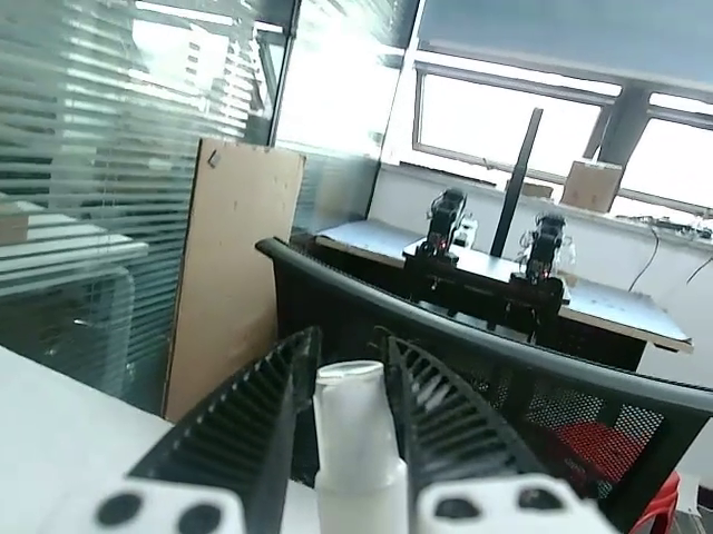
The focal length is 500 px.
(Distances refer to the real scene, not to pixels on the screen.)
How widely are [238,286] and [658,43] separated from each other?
158.6 centimetres

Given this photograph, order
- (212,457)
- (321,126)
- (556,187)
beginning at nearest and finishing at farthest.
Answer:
(212,457)
(321,126)
(556,187)

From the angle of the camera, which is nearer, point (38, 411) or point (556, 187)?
point (38, 411)

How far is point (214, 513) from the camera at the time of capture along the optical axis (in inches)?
2.79

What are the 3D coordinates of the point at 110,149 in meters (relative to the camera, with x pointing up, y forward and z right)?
(0.178, 0.761, -0.386)

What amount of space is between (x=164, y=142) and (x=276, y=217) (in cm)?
34.3

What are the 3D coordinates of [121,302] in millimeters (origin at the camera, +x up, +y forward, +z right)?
(-58, 858, -417)

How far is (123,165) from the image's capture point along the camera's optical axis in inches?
31.01

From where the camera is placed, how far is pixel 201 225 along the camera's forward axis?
90.6 cm

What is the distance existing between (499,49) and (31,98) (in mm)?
1617

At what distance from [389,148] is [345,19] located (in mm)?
769

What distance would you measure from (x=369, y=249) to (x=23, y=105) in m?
1.007

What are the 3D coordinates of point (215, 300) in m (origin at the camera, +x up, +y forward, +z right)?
(-0.067, 1.008, -0.304)

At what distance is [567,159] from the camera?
1.917 m

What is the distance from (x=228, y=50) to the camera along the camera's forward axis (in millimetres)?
932

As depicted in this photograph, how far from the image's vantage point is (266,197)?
1.082m

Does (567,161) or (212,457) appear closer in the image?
(212,457)

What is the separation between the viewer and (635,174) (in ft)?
6.152

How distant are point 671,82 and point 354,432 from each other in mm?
1972

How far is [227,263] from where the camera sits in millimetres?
1020

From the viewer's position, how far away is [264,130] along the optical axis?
109.7cm

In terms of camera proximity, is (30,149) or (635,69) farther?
(635,69)

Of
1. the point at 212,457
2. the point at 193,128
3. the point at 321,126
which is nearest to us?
the point at 212,457
